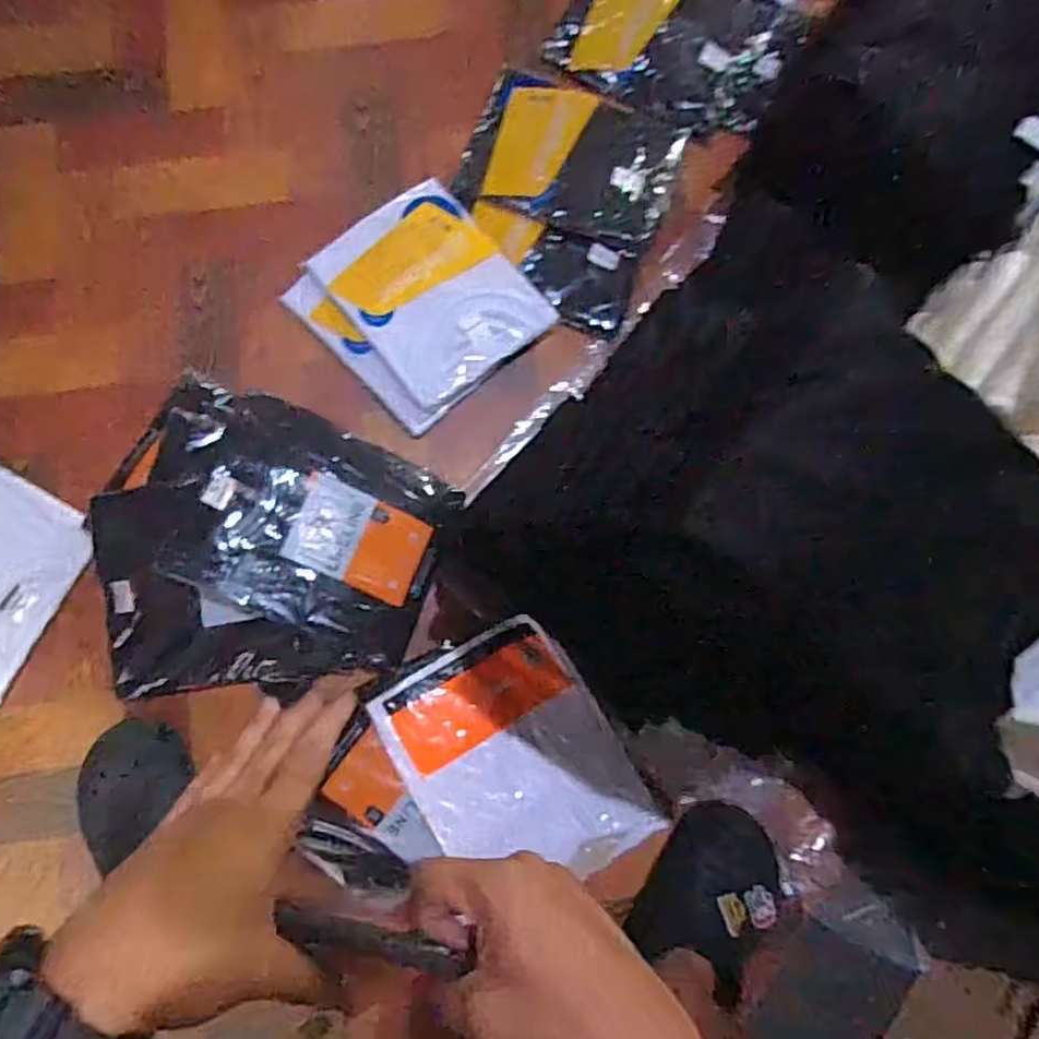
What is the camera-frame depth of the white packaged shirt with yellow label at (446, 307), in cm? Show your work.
Opposite edges: (367, 215), (496, 368)
Physical size parallel to the image plane ~ 23.2 cm
Size in the image = sqrt((496 - 367)**2 + (368 - 215)**2) = 200 px
Focal length ~ 690 px
Depth = focal length * physical size / size in the image = 690 * 23.2 / 200 = 80.0 cm
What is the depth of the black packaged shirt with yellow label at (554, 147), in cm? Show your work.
Opposite edges: (473, 131), (673, 190)
Physical size parallel to the image plane ~ 25.4 cm
Size in the image = sqrt((673 - 473)**2 + (190 - 131)**2) = 209 px
Depth = focal length * physical size / size in the image = 690 * 25.4 / 209 = 83.9 cm
